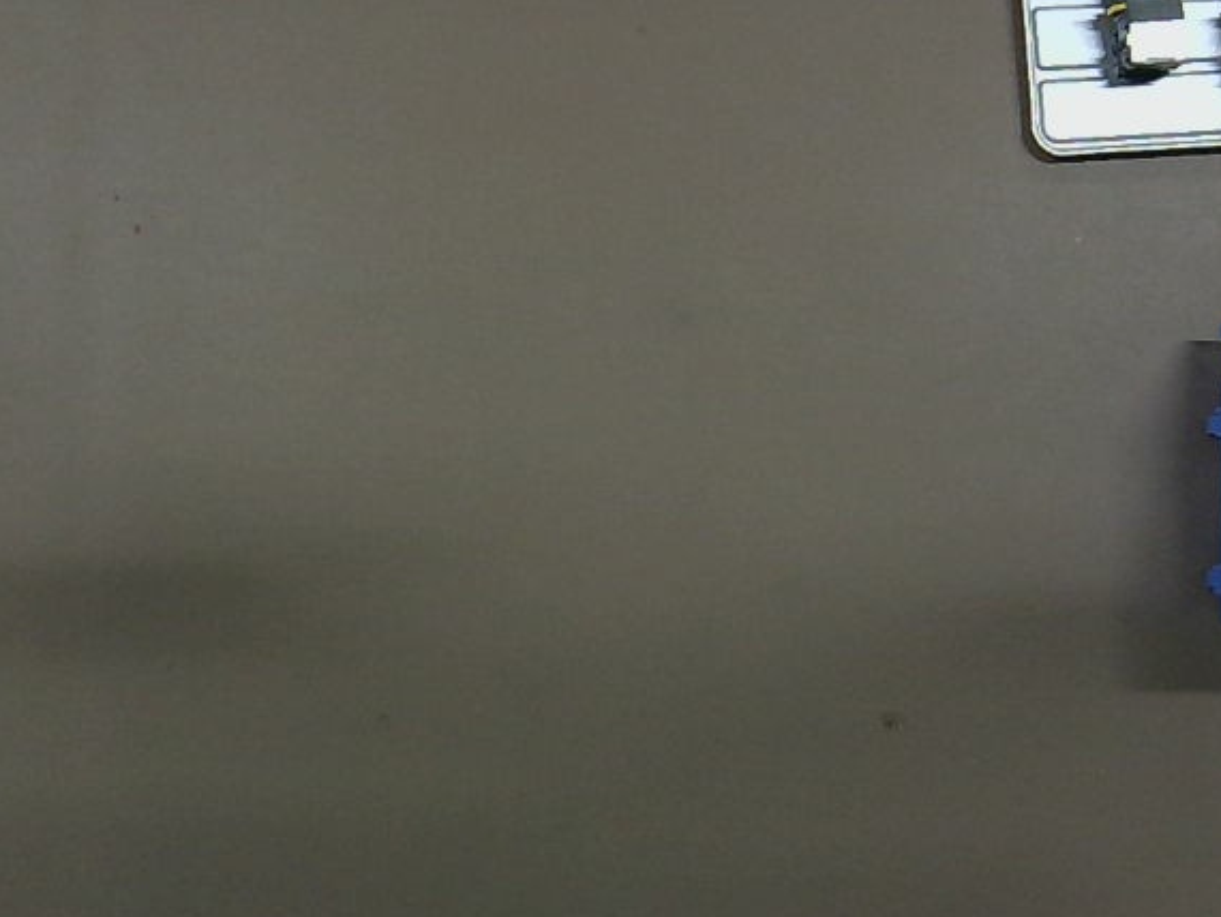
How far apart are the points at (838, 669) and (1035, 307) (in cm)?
24.0
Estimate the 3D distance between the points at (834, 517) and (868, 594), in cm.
4.8
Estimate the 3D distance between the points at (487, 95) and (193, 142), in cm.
17.7
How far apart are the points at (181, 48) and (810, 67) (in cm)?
37.5
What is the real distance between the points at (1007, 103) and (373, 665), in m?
0.50
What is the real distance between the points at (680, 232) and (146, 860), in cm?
47.0
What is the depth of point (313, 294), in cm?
85.5
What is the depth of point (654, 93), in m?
0.87
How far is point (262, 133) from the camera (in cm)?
87.0
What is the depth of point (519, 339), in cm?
85.4
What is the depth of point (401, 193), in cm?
86.8
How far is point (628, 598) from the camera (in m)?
0.84
